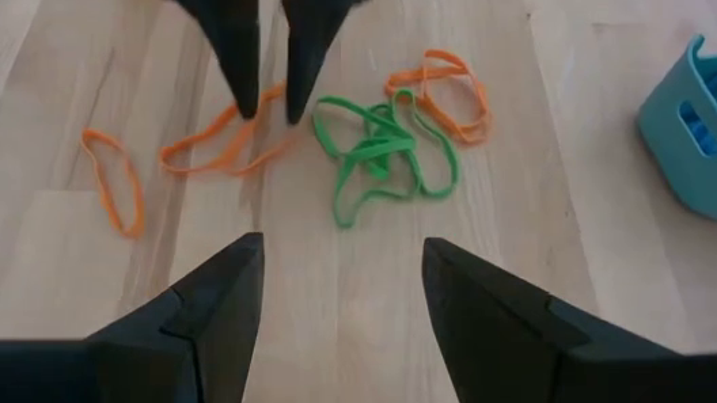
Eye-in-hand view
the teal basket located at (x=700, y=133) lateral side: right
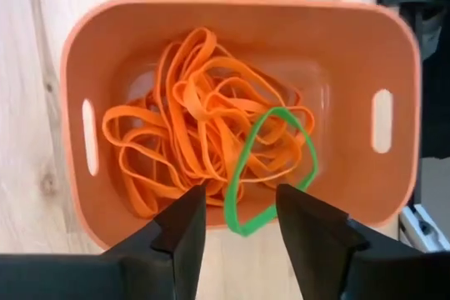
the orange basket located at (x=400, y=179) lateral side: right
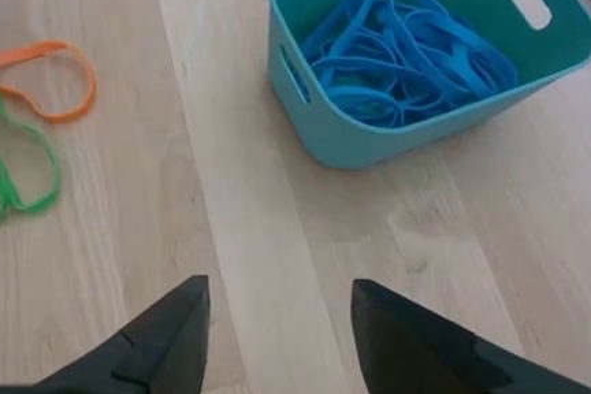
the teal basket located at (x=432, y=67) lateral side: right
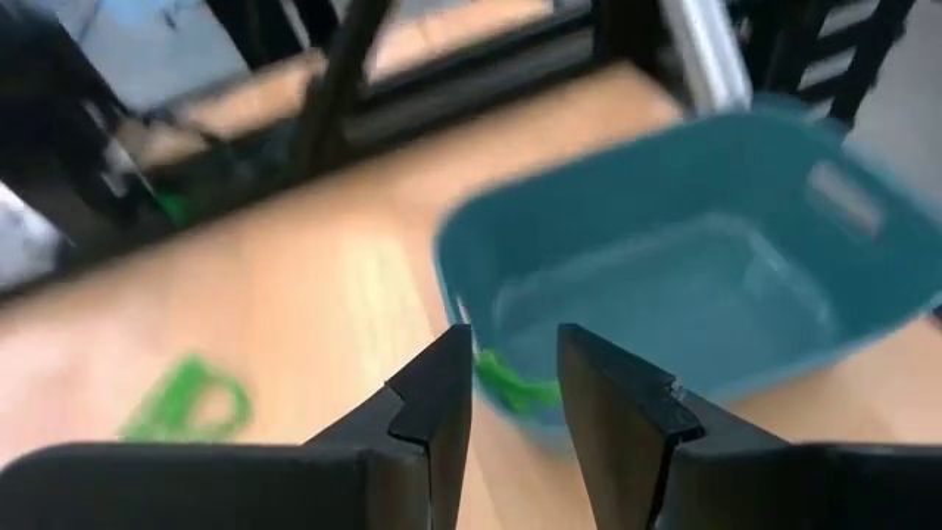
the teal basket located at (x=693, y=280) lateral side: right
